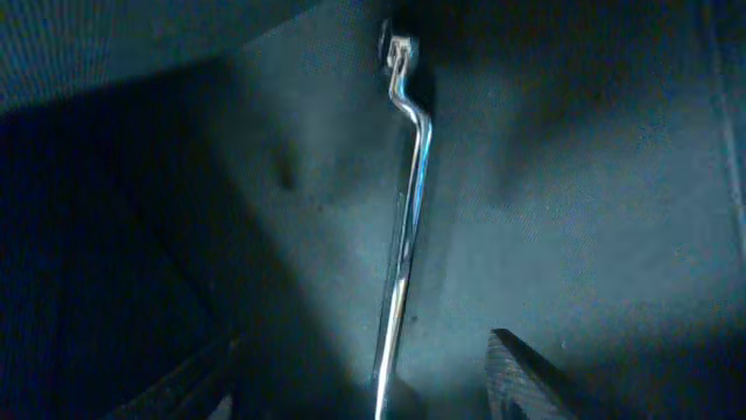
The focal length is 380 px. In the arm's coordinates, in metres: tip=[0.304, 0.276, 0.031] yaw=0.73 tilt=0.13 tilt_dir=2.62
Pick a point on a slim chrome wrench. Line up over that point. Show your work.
Slim chrome wrench: pixel (406, 222)
Where the gripper would land: (374, 273)
Error right in the image ≈ 0.010 m
Error up in the image ≈ 0.019 m
Image right, in the arm's axes = (cos(yaw), sin(yaw)) = (cos(0.73), sin(0.73)) = (0.745, 0.667)
Image up, in the arm's axes = (-sin(yaw), cos(yaw)) = (-0.667, 0.745)
Move = error right × image right + error up × image up = 0.010 × (0.745, 0.667) + 0.019 × (-0.667, 0.745) = (-0.005, 0.021) m
Target = tip + move = (0.304, 0.276) + (-0.005, 0.021) = (0.299, 0.297) m
Distance to move = √((-0.005)² + 0.021²) = 0.022 m
Already lined up (within 0.02 m)? 0.022 ≥ 0.02, so no
